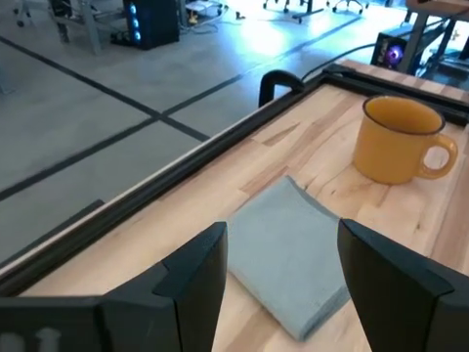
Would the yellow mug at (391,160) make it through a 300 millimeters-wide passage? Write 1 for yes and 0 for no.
1
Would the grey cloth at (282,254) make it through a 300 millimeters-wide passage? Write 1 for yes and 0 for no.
1
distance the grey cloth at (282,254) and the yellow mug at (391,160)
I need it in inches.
Roughly 8.6 inches
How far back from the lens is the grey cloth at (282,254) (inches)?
Roughly 14.0 inches
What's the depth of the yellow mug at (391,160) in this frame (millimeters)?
Roughly 448 millimeters
